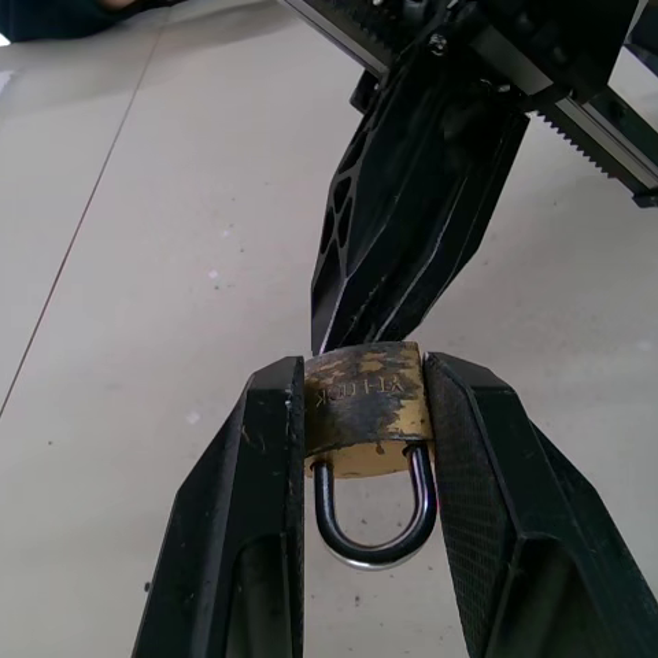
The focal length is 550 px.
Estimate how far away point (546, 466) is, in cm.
6.5
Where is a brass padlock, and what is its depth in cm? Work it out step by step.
Position in the image: (369, 424)
Edges: (364, 346), (375, 568)
Size in the image = sqrt((375 - 364)^2 + (568 - 346)^2) = 222 px
Real size: about 3.6 cm
Distance from the camera = focal length * real size / size in the image = 550 * 3.6 / 222 = 8.9 cm
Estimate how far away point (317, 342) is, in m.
0.117
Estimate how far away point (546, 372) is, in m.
0.212
